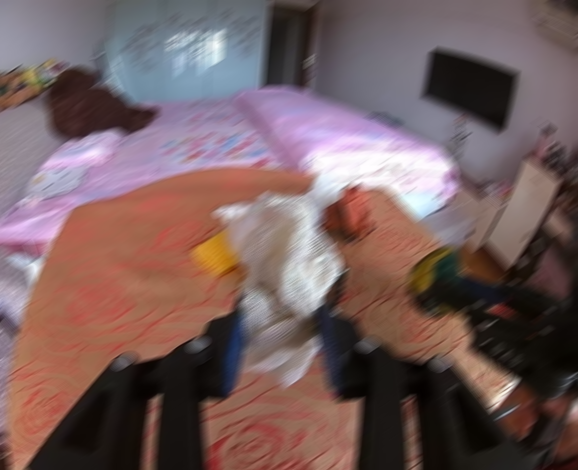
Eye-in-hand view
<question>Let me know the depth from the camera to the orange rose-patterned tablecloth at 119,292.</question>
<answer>about 210 millimeters</answer>
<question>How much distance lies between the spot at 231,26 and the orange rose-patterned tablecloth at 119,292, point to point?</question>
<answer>about 3693 millimeters</answer>
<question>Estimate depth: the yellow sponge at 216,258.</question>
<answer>about 252 millimeters</answer>
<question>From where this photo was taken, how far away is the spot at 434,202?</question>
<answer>about 1008 millimeters</answer>
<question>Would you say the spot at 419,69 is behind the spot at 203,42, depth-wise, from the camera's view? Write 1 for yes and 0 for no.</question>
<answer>0</answer>
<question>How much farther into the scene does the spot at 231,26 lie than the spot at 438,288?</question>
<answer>about 2259 millimeters</answer>
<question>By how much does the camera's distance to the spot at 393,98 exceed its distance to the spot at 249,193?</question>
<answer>about 1882 millimeters</answer>
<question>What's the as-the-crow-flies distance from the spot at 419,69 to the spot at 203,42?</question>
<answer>about 2689 millimeters</answer>
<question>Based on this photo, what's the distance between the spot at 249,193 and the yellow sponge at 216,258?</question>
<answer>about 177 millimeters</answer>
